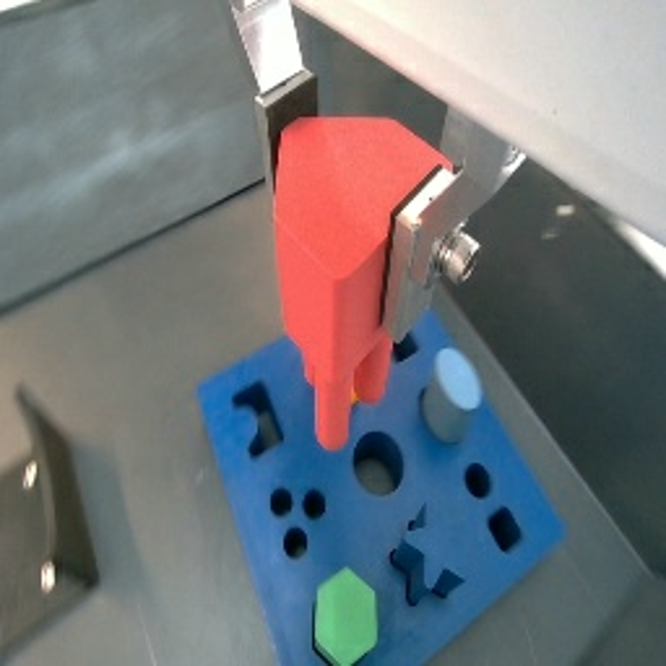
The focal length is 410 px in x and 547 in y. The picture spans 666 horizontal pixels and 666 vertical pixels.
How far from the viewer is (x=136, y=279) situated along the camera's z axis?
1.561ft

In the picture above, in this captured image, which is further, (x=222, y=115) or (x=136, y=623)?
(x=222, y=115)

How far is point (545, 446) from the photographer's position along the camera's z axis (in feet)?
1.31

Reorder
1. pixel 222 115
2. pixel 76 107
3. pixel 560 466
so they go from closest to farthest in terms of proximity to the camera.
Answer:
pixel 560 466 < pixel 76 107 < pixel 222 115

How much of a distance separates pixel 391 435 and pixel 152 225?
352 mm

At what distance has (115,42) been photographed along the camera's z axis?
467 mm

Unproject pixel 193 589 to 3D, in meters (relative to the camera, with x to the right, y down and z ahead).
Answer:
(-0.111, 0.162, 0.339)

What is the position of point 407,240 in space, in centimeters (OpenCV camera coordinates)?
(2.1, -1.8, 10.6)

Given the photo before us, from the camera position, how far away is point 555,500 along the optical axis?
37.6cm

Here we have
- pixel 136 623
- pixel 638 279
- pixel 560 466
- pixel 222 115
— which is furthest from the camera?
pixel 222 115

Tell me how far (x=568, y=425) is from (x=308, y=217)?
37.1 cm

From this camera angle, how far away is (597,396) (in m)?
0.35

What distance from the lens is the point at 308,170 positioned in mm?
118

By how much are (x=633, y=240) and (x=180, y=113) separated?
0.48 meters

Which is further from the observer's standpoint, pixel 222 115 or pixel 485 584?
pixel 222 115

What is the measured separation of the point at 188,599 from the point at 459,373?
262 millimetres

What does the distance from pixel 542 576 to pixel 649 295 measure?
0.19 m

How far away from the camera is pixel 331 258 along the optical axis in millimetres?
105

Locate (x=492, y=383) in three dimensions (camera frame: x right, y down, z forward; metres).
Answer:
(0.176, 0.040, 0.426)

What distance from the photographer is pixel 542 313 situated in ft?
1.23

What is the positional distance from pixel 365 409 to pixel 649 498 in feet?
0.79

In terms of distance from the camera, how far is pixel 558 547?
35.8cm

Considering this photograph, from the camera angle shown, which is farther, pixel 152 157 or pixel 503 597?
pixel 152 157
